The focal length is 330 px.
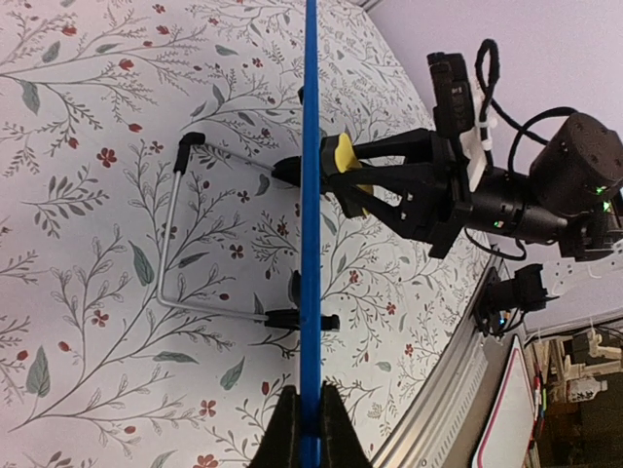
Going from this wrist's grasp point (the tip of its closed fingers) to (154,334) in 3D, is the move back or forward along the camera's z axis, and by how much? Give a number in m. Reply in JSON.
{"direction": "forward", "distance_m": 0.119}

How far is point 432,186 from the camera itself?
21.7 centimetres

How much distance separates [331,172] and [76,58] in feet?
0.839

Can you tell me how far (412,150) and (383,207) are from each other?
52 millimetres

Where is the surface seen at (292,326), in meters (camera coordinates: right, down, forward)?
(-0.014, 0.086, 0.288)

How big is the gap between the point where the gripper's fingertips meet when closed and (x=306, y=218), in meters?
0.056

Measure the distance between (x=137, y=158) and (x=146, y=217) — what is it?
52 millimetres

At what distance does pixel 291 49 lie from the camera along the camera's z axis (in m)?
0.438

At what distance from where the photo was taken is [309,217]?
101 mm

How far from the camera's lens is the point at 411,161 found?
262 mm

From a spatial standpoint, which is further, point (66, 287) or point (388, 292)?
point (388, 292)

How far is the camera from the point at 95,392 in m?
0.171

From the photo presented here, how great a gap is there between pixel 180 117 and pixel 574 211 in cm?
33.6

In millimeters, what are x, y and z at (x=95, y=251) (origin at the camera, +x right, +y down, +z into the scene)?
(-151, 15, 202)

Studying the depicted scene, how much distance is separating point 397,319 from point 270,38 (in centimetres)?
41.7

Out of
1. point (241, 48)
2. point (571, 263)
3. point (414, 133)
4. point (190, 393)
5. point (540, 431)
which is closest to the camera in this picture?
point (190, 393)

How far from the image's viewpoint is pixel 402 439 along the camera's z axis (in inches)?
13.25

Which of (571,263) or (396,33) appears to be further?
(396,33)

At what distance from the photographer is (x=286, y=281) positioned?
30.6cm

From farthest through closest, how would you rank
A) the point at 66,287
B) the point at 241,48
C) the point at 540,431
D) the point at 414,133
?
the point at 540,431 > the point at 241,48 > the point at 414,133 > the point at 66,287

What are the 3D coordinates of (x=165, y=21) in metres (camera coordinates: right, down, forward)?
(-0.162, -0.235, 0.302)

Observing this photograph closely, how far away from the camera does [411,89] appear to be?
2.340ft

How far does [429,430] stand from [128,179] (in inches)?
18.06

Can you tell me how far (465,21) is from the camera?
0.630 metres

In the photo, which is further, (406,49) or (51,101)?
(406,49)

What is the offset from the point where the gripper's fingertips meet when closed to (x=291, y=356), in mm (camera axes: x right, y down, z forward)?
(-16, 61, 188)

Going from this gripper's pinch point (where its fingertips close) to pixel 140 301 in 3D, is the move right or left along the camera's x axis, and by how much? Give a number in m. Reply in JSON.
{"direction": "left", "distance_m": 0.121}
